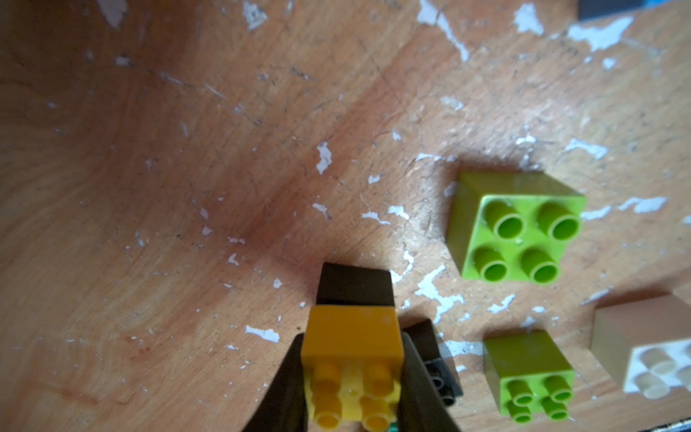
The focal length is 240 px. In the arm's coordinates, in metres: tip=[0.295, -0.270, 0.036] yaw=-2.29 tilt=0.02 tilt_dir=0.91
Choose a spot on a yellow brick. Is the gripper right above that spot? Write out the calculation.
Yellow brick: at (351, 356)
Spot straight below the gripper: (349, 346)
Offset right in the picture ≈ 0.001 m
Offset up in the picture ≈ 0.019 m (measured in the arm's xy plane; from this camera angle, the point appears below the landing spot)
Picture right, in the arm's axes = (cos(yaw), sin(yaw)) = (cos(-2.29), sin(-2.29)) = (-0.659, -0.752)
Picture up, in the arm's axes = (-sin(yaw), cos(yaw)) = (0.752, -0.659)
Move = offset right × picture right + offset up × picture up = 0.001 × (-0.659, -0.752) + 0.019 × (0.752, -0.659) = (0.014, -0.013) m
Target = tip + move = (0.295, -0.270) + (0.014, -0.013) = (0.309, -0.283) m
Length of the move = √(0.014² + (-0.013)²) = 0.019 m
Lined up (within 0.02 m)? 0.019 < 0.02, so yes
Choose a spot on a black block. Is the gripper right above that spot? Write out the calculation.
Black block: at (351, 285)
Spot straight below the gripper: (349, 346)
Offset right in the picture ≈ 0.000 m
Offset up in the picture ≈ 0.018 m
Picture right, in the arm's axes = (cos(yaw), sin(yaw)) = (cos(-2.29), sin(-2.29)) = (-0.659, -0.752)
Picture up, in the arm's axes = (-sin(yaw), cos(yaw)) = (0.752, -0.659)
Move = offset right × picture right + offset up × picture up = 0.000 × (-0.659, -0.752) + 0.018 × (0.752, -0.659) = (0.014, -0.012) m
Target = tip + move = (0.295, -0.270) + (0.014, -0.012) = (0.309, -0.282) m
Length of the move = √(0.014² + (-0.012)²) = 0.018 m
Lined up (within 0.02 m)? 0.018 < 0.02, so yes
